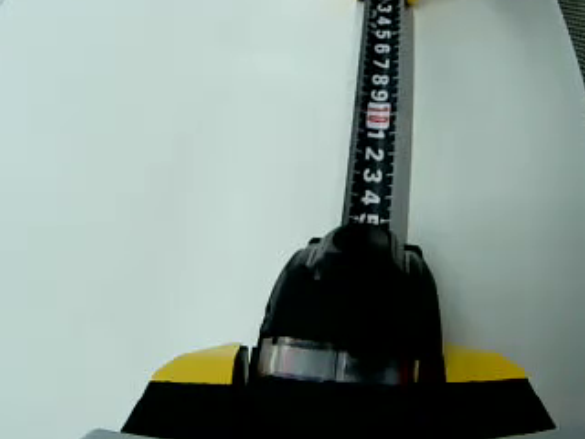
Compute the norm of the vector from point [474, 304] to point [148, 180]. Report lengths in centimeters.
17.8
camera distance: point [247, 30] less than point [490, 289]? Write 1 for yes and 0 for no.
0
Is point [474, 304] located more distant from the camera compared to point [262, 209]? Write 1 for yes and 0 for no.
0
